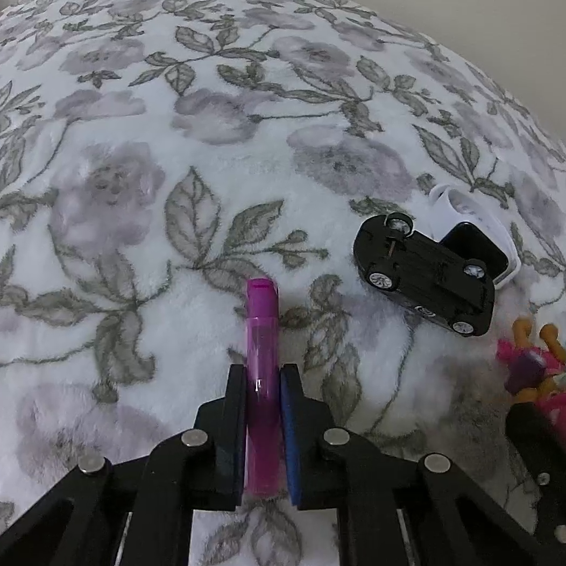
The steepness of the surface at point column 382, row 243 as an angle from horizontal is 7°.
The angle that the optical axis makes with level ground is 67°.
